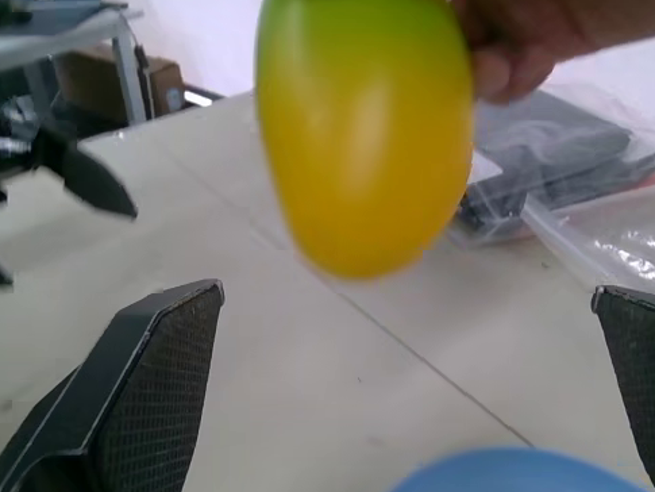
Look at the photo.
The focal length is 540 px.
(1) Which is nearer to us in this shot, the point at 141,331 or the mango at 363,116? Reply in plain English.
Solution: Looking at the point at 141,331 and the mango at 363,116, the camera sits closer to the point at 141,331.
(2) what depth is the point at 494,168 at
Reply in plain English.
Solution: The distance between the lens and the point at 494,168 is 19.5 inches.
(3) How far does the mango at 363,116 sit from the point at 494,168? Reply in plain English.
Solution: Between the point at 494,168 and the mango at 363,116, the distance is 16.0 inches.
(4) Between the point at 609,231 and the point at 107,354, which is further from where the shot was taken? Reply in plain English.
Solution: For the point at 107,354 versus the point at 609,231, the deeper object is the point at 609,231.
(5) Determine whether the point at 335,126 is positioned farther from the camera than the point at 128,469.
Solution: yes
